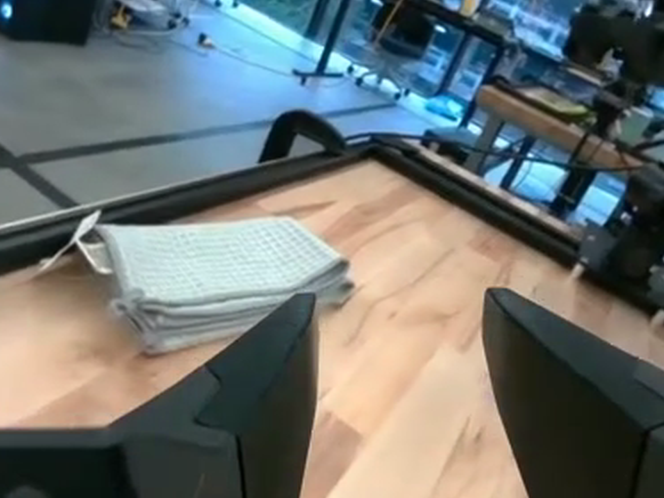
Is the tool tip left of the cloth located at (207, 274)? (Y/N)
N
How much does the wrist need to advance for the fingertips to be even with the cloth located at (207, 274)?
0.254 m
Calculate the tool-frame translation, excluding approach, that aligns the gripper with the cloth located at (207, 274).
0.104 m left and 0.114 m down
